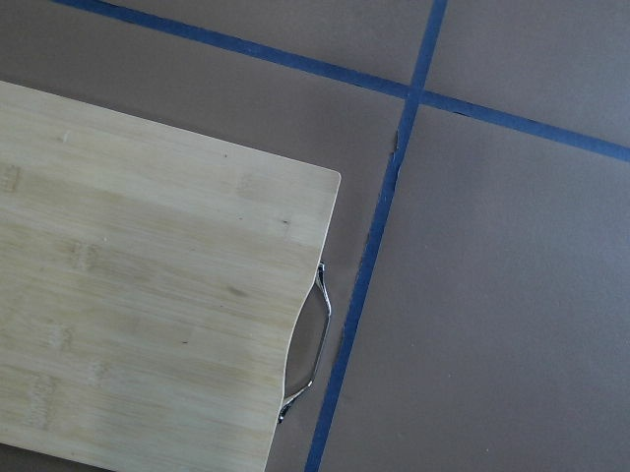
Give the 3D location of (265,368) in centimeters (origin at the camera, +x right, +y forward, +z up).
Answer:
(-3.3, 31.2, -9.1)

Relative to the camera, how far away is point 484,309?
336 mm

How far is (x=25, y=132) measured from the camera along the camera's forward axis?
304mm

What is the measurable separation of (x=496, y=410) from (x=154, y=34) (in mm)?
370

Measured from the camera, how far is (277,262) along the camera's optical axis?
0.312 metres

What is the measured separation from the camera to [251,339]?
1.021 ft

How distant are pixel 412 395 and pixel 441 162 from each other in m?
0.172

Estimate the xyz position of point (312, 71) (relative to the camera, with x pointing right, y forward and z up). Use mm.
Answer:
(-1, 329, 119)

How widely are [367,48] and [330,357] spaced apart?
0.226 meters

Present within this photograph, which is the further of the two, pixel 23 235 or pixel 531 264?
pixel 531 264

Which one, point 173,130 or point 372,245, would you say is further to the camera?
point 372,245

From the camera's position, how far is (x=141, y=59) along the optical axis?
0.324 meters

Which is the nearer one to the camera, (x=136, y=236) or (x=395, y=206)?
(x=136, y=236)

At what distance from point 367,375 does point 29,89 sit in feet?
1.008

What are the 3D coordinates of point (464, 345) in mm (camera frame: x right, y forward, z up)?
(111, 336, -81)

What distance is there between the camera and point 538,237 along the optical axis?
0.338 meters

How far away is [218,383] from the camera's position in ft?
1.016

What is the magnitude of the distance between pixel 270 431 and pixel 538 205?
0.830 ft

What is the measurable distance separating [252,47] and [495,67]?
0.585 ft

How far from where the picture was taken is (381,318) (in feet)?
1.093

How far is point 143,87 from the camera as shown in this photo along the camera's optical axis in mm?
323
